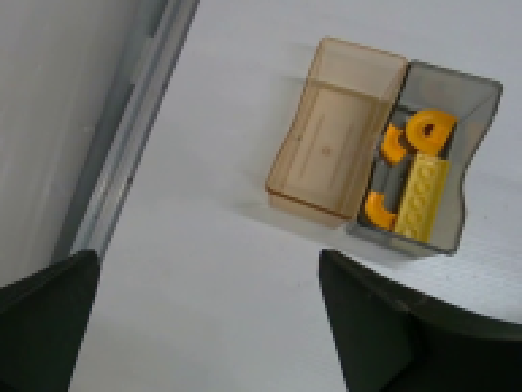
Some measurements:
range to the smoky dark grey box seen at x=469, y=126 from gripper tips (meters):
0.326
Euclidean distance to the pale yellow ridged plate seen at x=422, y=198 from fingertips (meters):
0.284
